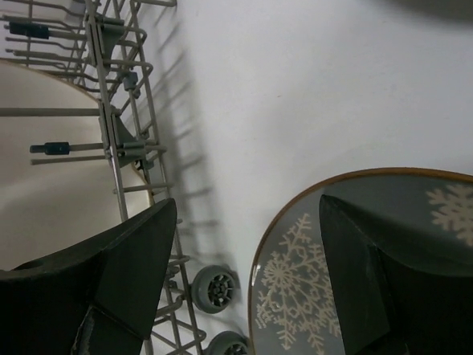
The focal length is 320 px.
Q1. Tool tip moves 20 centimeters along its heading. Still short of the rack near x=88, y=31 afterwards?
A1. no

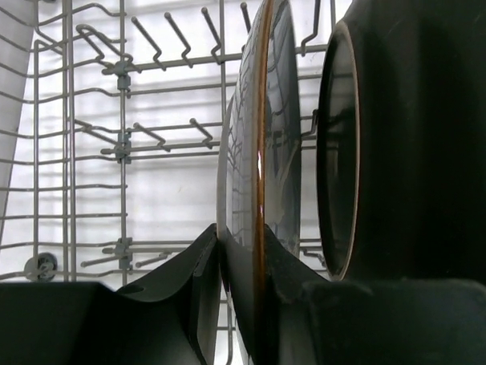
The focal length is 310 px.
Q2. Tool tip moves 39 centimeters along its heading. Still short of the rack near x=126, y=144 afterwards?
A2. no

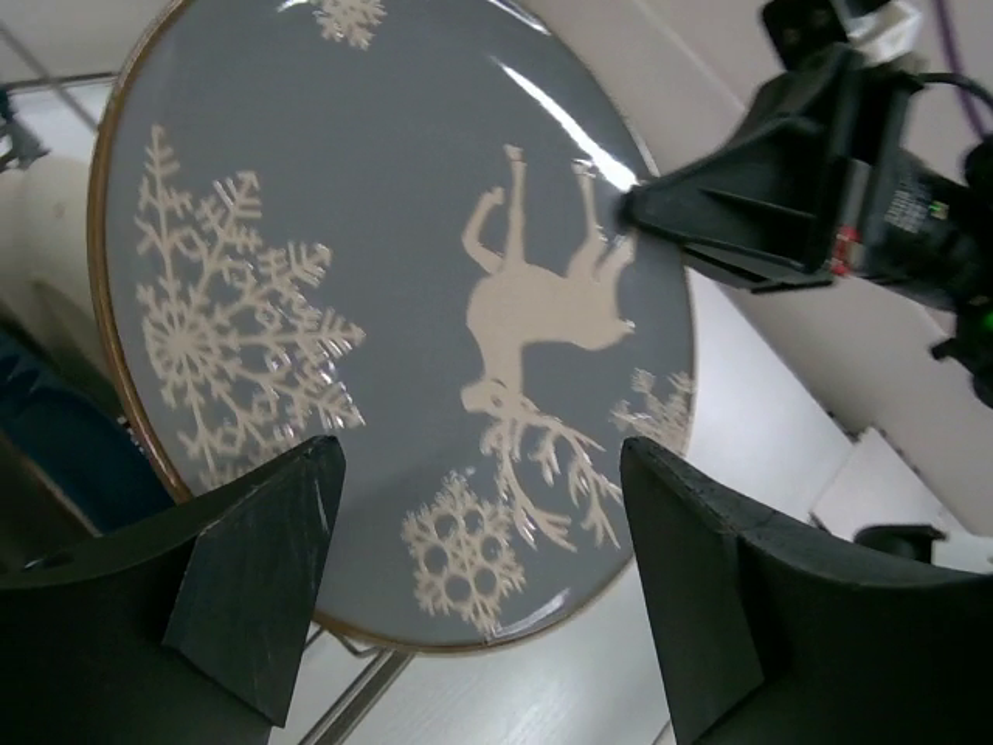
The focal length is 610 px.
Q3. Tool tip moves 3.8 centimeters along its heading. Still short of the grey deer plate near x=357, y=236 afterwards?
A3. yes

